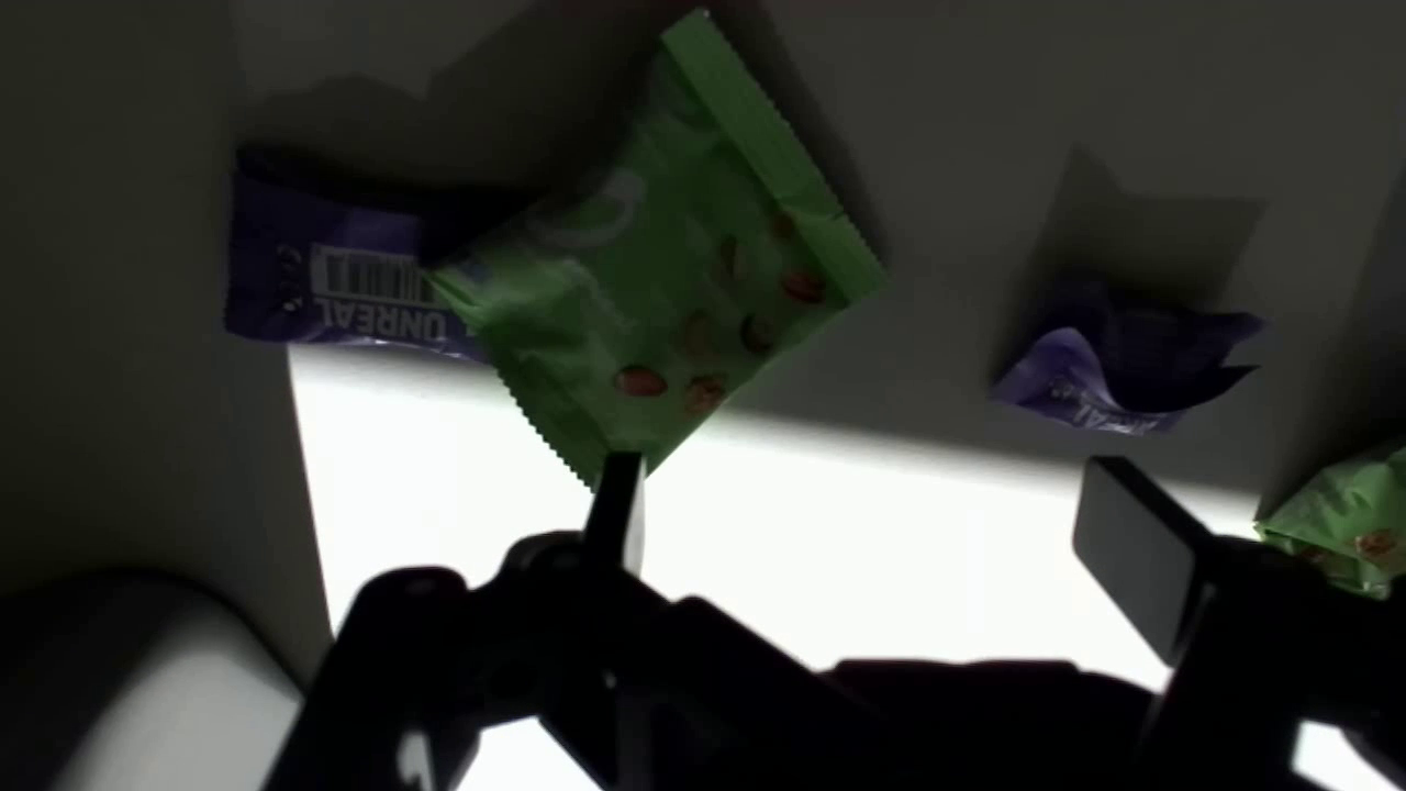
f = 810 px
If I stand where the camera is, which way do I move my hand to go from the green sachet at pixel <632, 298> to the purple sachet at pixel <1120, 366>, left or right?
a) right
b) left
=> a)
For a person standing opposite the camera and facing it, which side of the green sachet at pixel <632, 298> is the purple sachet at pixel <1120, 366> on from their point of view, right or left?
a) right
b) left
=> b)
